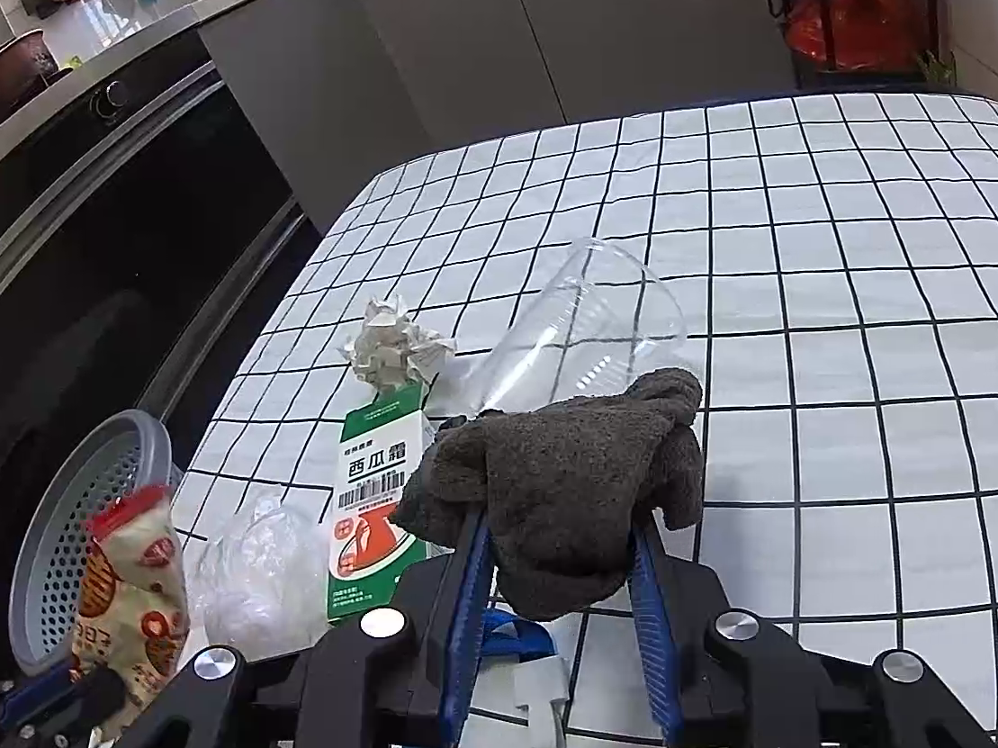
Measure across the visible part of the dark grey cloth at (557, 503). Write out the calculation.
Actual span ~ 4.3 cm
Edges: (535, 411), (582, 607)
Apparent span = sqrt((582 - 535)**2 + (607 - 411)**2) = 202 px
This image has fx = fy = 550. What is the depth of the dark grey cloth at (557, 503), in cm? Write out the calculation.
Depth = focal length * actual span / apparent span = 550 * 4.3 / 202 = 11.7 cm
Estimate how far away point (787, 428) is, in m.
0.220
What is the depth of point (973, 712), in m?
0.121
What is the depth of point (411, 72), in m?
1.117
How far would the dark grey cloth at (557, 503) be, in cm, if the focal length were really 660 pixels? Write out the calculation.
Depth = focal length * actual span / apparent span = 660 * 4.3 / 202 = 14.0 cm
